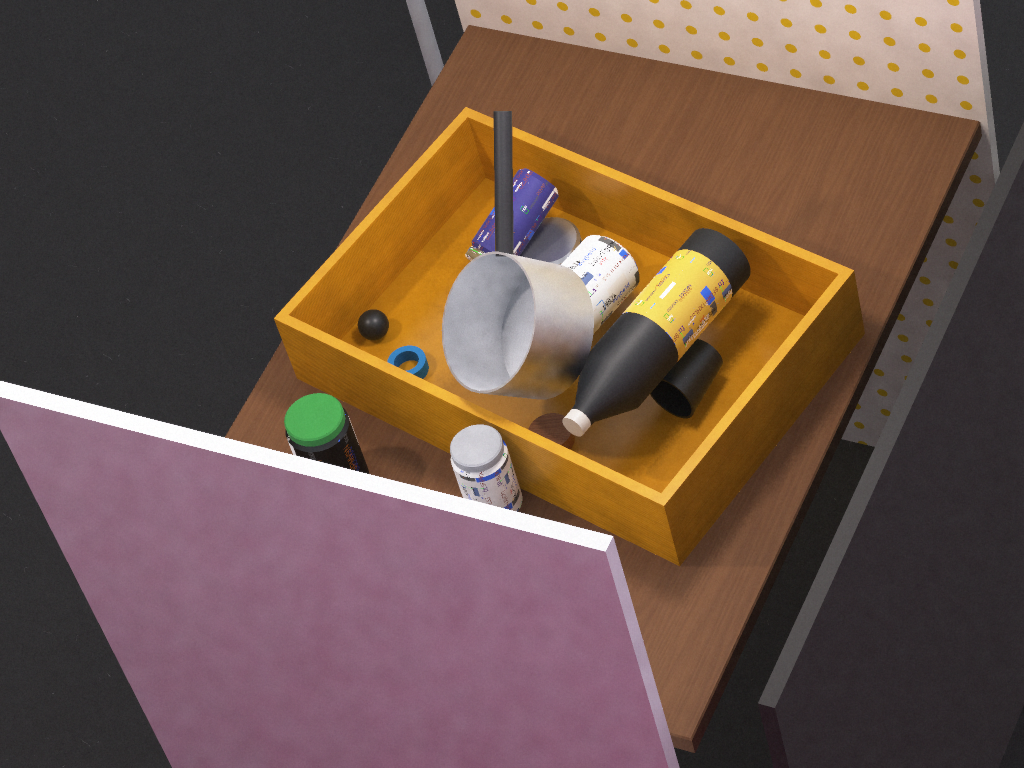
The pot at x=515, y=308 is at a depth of 4.0 meters.
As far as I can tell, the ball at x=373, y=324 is 4.1 meters from the camera.
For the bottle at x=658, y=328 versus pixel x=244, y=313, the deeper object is pixel x=244, y=313.
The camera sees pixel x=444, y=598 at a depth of 3.5 meters.
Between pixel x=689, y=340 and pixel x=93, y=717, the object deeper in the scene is pixel x=93, y=717.
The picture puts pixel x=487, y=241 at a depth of 4.1 meters.
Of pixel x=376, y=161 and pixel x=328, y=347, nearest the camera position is pixel x=328, y=347.
